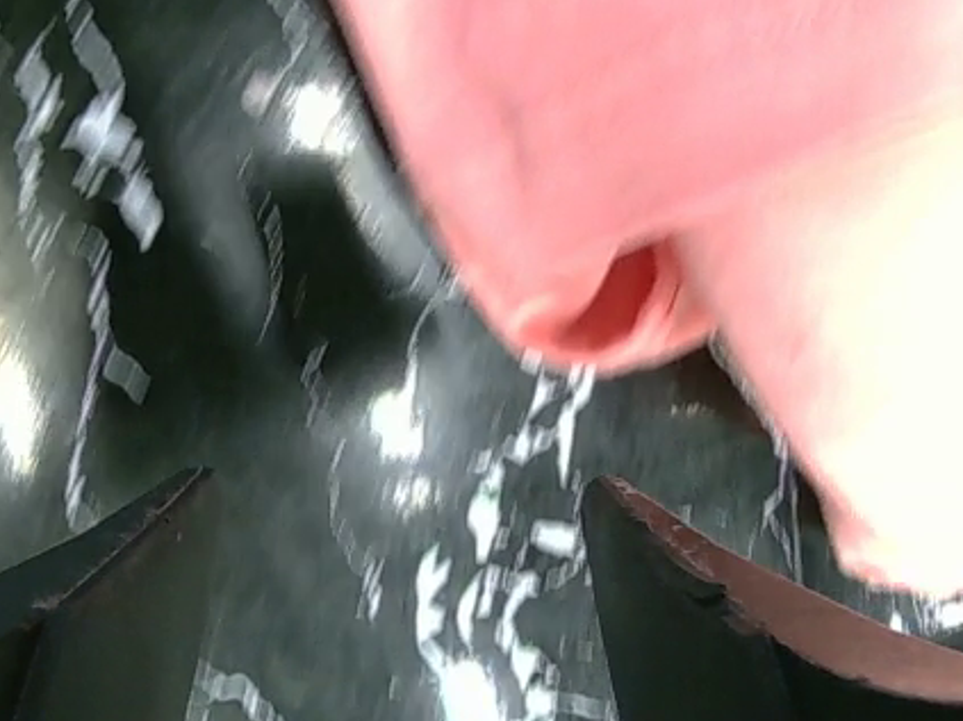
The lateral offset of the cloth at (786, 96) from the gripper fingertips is 60 millimeters right.
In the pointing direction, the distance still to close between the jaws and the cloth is 43 millimeters.
